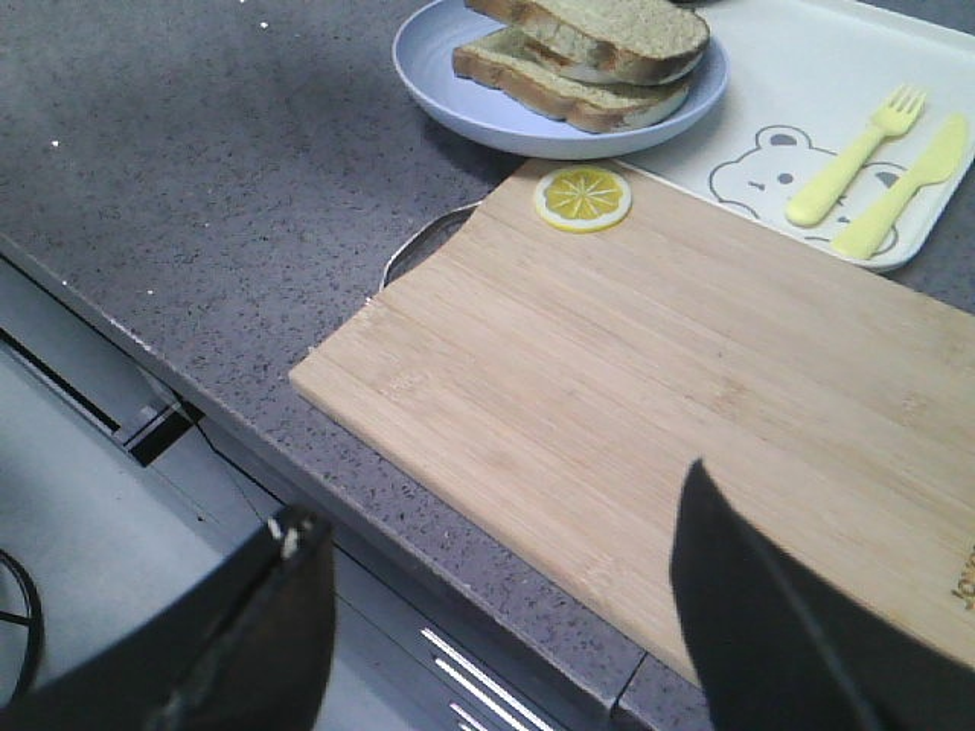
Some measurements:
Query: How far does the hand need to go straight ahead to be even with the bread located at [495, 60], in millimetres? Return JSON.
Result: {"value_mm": 439}
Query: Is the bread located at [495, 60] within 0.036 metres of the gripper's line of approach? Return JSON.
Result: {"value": false}
